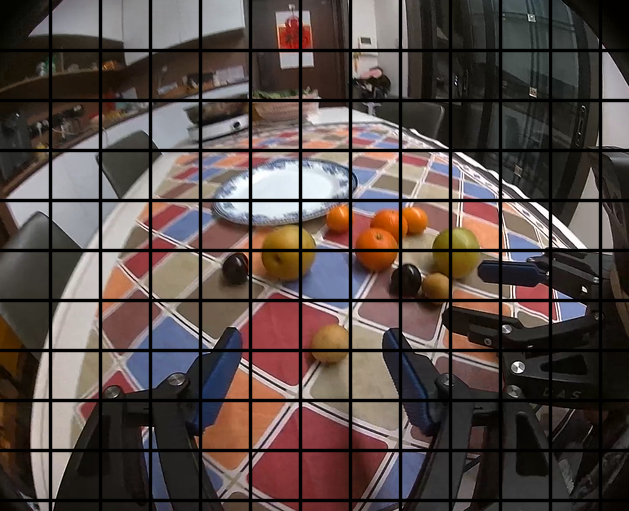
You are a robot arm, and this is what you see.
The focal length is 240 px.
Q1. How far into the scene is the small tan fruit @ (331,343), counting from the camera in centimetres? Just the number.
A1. 15.1

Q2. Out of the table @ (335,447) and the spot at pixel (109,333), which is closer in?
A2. table @ (335,447)

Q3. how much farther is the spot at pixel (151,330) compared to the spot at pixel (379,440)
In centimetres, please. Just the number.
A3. 6.9

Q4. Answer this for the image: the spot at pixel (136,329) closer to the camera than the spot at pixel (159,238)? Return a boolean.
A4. True

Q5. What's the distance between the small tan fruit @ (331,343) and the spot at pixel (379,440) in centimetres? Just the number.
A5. 7.4

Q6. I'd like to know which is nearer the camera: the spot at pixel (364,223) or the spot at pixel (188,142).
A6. spot at pixel (364,223)

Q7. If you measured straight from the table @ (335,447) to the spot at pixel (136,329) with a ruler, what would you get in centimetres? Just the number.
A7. 20.6

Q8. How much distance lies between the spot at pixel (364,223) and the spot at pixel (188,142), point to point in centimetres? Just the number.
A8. 88.4

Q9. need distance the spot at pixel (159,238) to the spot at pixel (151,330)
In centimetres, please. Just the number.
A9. 16.3

